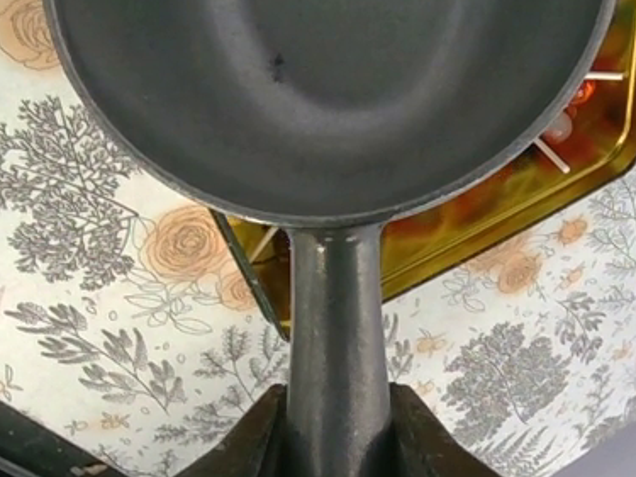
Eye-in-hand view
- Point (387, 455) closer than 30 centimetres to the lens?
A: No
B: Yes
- B
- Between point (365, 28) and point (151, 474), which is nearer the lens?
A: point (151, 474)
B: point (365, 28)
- B
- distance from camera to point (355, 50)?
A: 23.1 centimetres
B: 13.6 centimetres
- B
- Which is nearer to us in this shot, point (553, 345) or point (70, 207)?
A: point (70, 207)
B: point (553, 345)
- A
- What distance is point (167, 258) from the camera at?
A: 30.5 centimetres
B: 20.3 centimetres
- A
